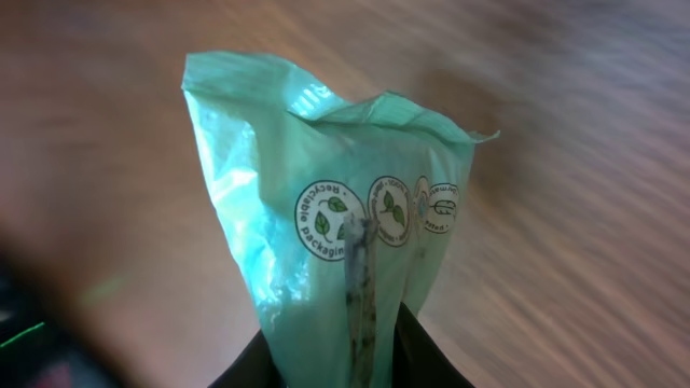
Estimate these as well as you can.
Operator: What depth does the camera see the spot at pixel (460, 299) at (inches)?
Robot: ~7.4 inches
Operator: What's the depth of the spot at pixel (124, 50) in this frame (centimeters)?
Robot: ~21.8 centimeters
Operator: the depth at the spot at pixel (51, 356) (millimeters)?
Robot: ~334 millimeters
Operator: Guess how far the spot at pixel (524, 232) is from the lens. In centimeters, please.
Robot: ~16.6 centimeters
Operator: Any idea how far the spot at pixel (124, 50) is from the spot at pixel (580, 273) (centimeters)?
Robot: ~28.5 centimeters
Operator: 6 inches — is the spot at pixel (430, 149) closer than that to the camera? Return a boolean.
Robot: true
